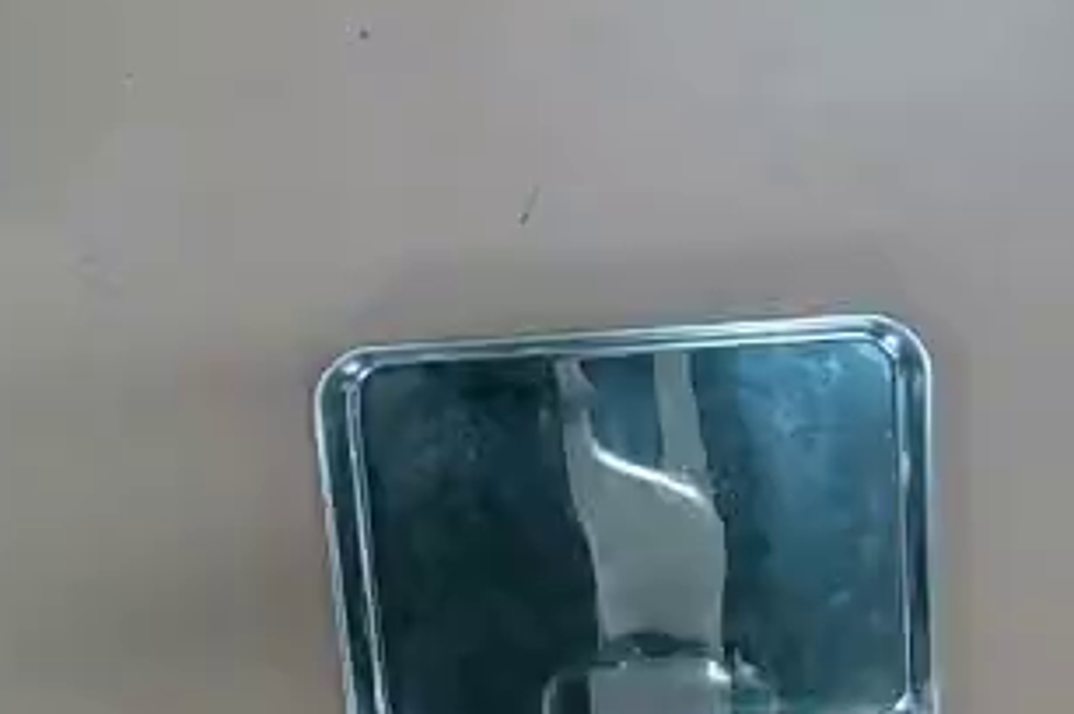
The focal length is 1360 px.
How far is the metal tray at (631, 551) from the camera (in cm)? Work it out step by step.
Physical span ≈ 26.6 cm
Edge pixels: (334, 569), (928, 537)
Span in the image = √((928 - 334)² + (569 - 537)²) = 595 px
Distance from the camera = focal length · physical span / span in the image = 1360 · 26.6 / 595 = 60.8 cm
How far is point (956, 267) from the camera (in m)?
0.58
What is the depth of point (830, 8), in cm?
56.3
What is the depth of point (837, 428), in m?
0.59
